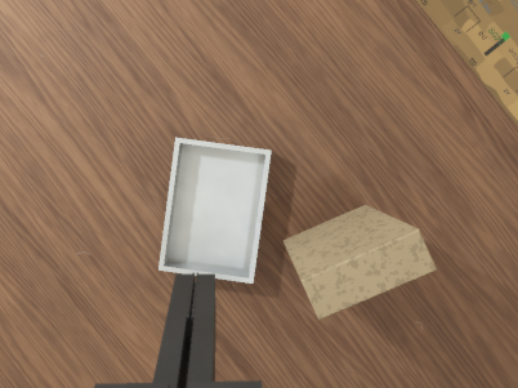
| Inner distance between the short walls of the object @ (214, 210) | 8.7 cm |
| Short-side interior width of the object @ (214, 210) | 6.0 cm |
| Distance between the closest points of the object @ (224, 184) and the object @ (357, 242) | 1.8 cm |
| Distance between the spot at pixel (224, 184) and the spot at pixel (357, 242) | 10.6 cm |
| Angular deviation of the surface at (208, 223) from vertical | 90 degrees |
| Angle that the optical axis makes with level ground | 83 degrees |
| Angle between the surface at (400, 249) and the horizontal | 0 degrees |
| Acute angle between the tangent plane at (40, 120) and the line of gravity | 90 degrees |
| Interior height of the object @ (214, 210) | 1.4 cm |
